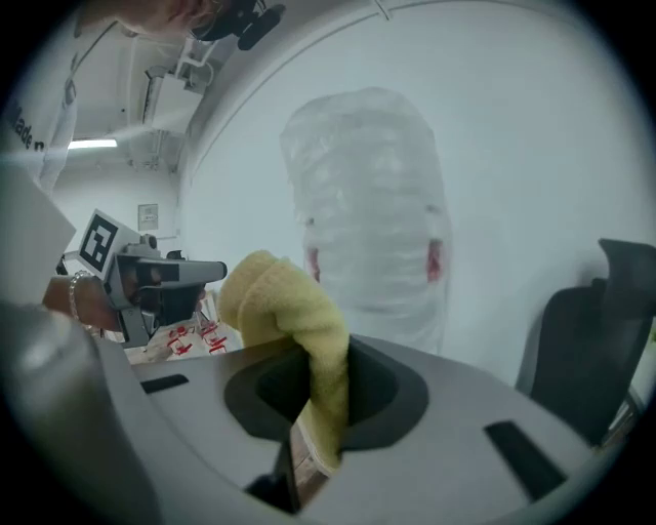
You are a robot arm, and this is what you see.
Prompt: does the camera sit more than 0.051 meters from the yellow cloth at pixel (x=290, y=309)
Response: yep

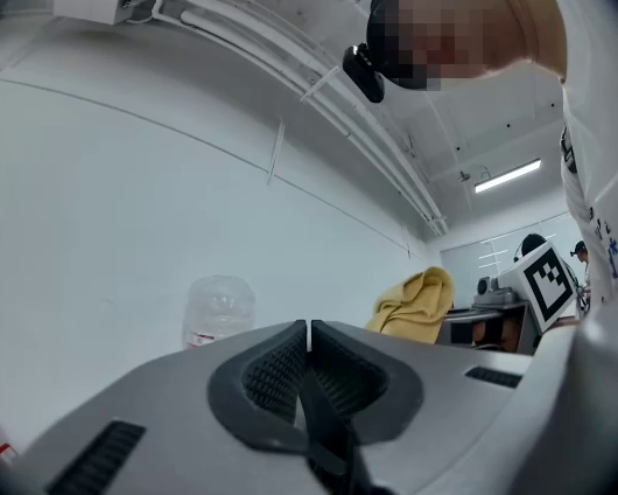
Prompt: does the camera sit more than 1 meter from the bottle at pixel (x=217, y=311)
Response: nope

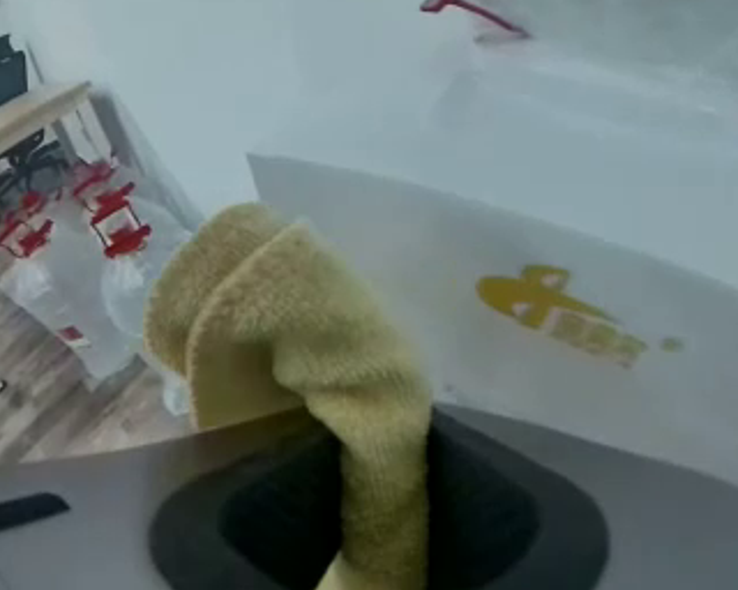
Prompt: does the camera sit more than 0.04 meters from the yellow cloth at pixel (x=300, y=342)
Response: yep

